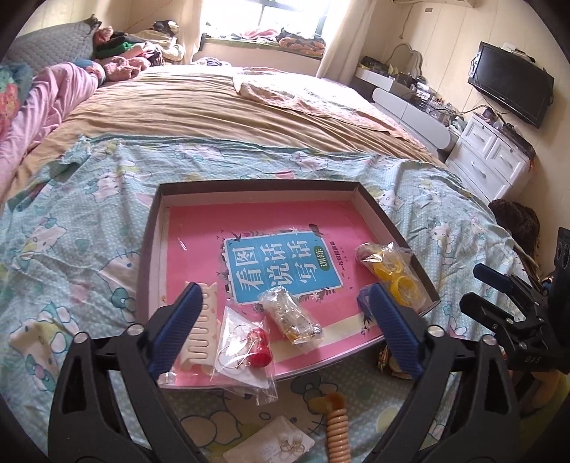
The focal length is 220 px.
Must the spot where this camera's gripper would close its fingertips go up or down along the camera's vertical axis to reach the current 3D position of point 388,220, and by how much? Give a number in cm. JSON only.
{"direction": "up", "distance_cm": 4.4}

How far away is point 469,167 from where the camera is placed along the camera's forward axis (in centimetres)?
106.3

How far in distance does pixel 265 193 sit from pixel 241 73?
1.108 m

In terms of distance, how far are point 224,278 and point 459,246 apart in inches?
17.33

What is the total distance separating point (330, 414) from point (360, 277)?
16.3cm

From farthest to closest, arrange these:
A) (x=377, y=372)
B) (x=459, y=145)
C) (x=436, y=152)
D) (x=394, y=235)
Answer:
(x=436, y=152)
(x=459, y=145)
(x=394, y=235)
(x=377, y=372)

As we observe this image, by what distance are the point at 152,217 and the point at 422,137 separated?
6.239 ft

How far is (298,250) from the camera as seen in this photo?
0.847ft

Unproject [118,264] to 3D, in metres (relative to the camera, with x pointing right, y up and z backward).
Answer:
(-0.180, -0.040, -0.185)

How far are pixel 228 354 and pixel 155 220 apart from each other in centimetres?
16.9

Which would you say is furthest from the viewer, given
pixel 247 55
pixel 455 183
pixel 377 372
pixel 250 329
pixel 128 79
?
pixel 247 55

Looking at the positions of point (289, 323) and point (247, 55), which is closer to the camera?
point (289, 323)

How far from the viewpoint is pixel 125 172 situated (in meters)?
0.288

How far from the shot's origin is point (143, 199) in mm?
257

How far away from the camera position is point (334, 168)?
0.422 metres

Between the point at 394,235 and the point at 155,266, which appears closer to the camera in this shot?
the point at 155,266

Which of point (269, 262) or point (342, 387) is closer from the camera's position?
point (342, 387)

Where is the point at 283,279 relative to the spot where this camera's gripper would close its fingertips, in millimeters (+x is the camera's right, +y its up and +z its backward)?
(-1, -20, -99)

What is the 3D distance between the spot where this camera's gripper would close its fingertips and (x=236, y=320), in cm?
5.6

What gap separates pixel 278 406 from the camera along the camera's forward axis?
0.139 metres

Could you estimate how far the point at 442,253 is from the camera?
31.7 cm

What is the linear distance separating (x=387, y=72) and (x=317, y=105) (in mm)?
2287

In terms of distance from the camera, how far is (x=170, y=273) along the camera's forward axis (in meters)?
0.202

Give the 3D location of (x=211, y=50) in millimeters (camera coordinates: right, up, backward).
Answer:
(-865, 2080, -1843)

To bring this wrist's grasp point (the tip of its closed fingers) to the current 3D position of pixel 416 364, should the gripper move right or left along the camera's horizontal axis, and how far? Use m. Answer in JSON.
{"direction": "right", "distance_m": 0.047}

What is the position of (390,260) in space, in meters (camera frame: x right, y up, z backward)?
(0.118, -0.037, -0.225)

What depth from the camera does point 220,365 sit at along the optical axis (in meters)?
0.108
